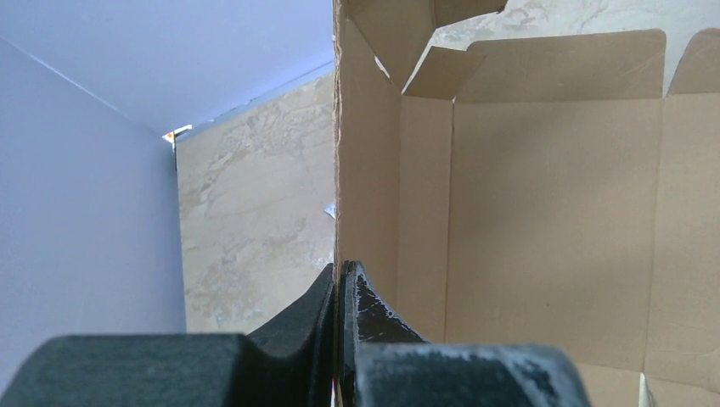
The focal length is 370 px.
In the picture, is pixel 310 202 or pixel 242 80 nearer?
pixel 310 202

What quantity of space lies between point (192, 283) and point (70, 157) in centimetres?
22.8

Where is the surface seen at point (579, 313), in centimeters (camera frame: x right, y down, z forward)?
(20.5, 10.2, 34.7)

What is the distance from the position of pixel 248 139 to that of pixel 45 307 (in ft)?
1.08

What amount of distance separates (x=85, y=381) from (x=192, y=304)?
543 mm

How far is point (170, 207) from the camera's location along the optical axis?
1.981ft

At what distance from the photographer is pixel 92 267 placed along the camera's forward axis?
44.2 cm

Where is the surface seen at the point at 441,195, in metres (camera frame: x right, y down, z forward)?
(0.074, -0.011, 0.354)

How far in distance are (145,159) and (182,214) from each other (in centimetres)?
11.8

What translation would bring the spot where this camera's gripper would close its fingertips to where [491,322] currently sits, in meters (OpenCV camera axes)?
(0.130, 0.089, 0.206)

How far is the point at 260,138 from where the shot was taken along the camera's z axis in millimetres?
573

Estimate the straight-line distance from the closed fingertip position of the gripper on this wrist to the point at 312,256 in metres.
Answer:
0.34

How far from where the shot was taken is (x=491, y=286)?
35.4 centimetres

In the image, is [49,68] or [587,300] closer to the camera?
[587,300]

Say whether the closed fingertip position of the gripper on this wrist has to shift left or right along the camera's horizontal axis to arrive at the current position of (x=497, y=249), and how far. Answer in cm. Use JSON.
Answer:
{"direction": "right", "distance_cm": 13.6}

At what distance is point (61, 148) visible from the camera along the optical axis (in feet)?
1.51

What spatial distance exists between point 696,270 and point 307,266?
40.1cm

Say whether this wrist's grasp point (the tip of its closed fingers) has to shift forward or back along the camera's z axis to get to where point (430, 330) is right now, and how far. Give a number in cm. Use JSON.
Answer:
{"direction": "forward", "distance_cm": 20.5}

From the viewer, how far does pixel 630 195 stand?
32.9cm

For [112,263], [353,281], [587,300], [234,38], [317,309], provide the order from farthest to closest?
[234,38] → [112,263] → [587,300] → [353,281] → [317,309]

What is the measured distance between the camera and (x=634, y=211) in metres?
0.33

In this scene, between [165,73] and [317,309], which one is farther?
[165,73]

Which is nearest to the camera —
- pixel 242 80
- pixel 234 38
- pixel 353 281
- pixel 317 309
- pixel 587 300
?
pixel 317 309

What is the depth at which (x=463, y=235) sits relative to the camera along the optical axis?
35.6cm

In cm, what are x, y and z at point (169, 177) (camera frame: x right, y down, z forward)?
(-34.3, -5.1, 63.2)

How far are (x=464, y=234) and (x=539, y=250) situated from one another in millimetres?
72

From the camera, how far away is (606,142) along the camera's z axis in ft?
1.08
